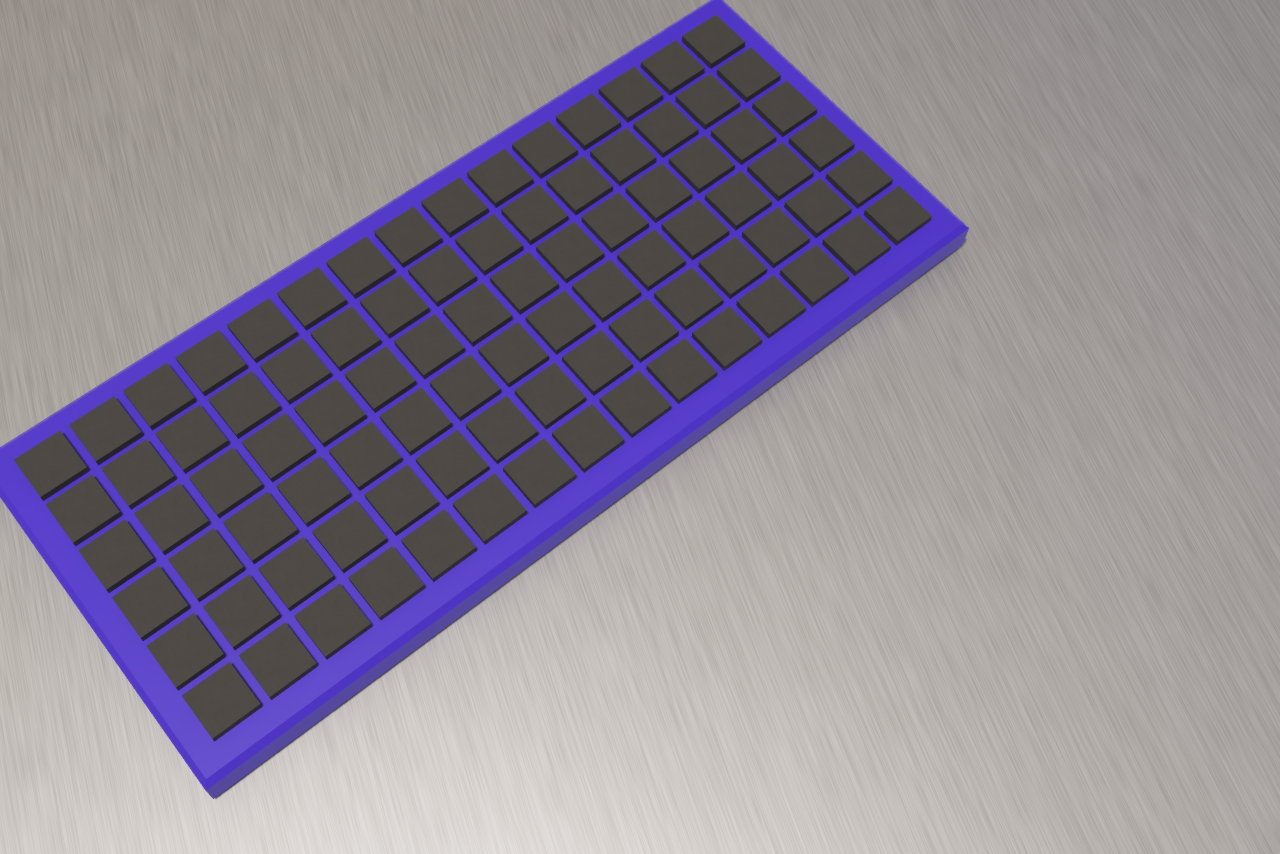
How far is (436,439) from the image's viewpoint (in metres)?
0.48

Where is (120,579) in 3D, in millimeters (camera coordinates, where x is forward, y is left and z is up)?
(454, 152, -45)

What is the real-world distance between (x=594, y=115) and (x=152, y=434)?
182mm

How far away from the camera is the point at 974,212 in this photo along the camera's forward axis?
1.771 ft

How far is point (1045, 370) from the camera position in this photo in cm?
51.2

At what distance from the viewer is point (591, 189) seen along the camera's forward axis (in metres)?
0.52

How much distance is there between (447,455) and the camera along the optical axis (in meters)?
0.47

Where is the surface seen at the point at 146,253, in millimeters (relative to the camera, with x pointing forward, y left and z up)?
(524, 167, 59)

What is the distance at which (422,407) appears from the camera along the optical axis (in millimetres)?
482

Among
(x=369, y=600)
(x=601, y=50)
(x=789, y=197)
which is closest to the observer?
(x=369, y=600)

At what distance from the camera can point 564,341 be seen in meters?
0.49

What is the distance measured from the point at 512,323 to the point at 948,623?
0.546 ft

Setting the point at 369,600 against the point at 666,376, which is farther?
the point at 666,376

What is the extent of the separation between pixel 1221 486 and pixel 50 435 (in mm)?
368

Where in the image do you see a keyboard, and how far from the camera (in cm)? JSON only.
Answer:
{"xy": [461, 383], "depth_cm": 48.6}

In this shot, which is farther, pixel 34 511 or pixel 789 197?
pixel 789 197

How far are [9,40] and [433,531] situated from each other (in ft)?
0.85

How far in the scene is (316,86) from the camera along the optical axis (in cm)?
55.8
